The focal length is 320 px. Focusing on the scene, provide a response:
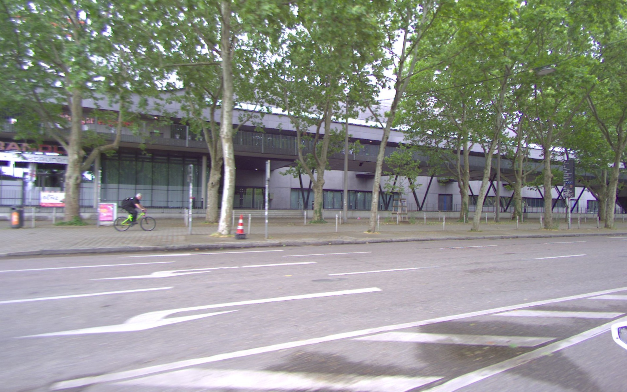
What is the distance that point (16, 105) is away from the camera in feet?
51.8

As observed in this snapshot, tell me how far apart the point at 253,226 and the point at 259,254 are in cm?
844

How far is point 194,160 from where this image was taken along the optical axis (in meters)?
29.6

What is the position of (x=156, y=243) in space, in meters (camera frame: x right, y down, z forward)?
(-5.48, 1.48, 11.04)

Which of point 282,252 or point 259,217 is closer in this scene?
point 282,252

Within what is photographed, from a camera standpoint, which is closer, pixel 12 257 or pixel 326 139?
pixel 12 257

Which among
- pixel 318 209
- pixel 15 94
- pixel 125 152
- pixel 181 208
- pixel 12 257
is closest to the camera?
pixel 12 257

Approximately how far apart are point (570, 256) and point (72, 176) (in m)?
21.7

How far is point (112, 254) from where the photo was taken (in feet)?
30.1

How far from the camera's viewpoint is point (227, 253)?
9530 mm

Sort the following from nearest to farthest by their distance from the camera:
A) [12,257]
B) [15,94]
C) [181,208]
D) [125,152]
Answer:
[12,257] < [15,94] < [181,208] < [125,152]

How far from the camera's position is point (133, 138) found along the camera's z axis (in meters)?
23.7

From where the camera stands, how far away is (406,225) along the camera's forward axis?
20.8 m

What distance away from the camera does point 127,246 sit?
10.6 metres

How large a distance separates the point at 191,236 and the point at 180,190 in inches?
708

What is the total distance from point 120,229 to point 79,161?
5.49m

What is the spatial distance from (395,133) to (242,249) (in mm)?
38373

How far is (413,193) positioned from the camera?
39933 mm

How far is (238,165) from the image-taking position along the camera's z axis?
38.4m

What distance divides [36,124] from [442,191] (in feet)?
163

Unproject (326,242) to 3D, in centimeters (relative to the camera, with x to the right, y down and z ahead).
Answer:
(43, 173, 1309)

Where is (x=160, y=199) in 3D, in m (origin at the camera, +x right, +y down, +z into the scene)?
(-13.67, 0.09, 28.25)

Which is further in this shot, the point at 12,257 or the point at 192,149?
the point at 192,149
